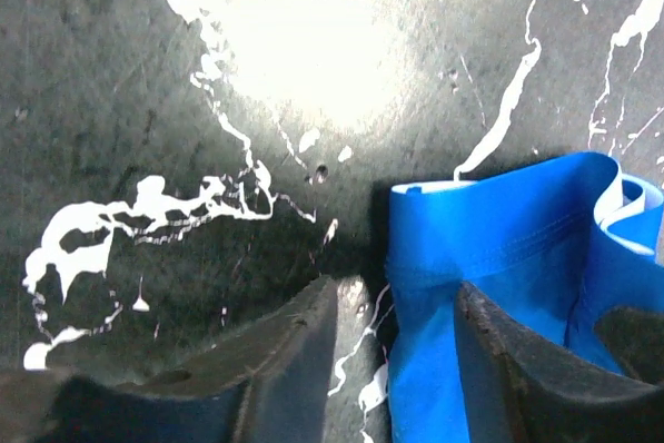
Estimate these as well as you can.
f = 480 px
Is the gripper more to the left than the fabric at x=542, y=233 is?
yep

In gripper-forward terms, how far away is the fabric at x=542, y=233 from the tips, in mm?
25

